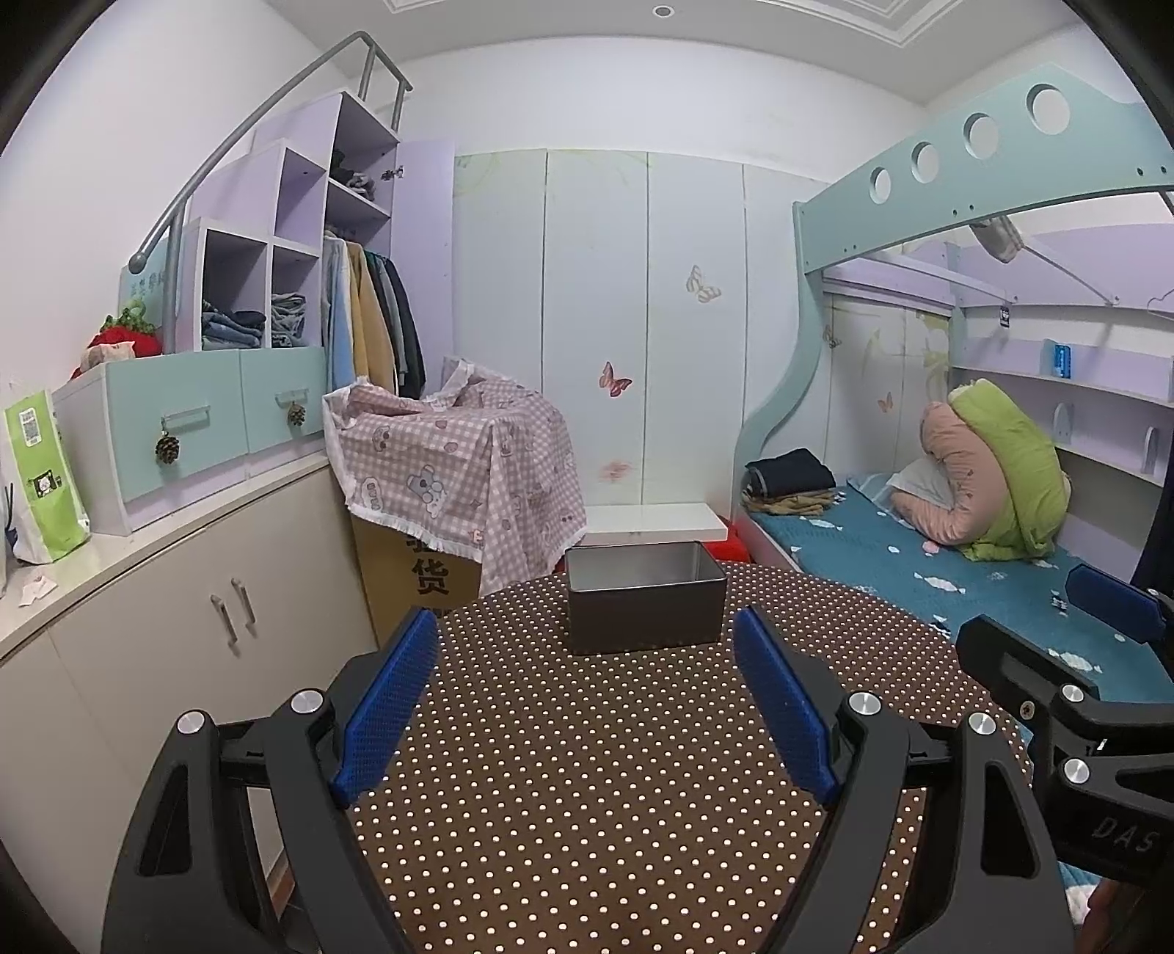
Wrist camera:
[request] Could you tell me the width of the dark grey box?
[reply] 14.1 centimetres
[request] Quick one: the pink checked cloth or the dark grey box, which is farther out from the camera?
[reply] the pink checked cloth
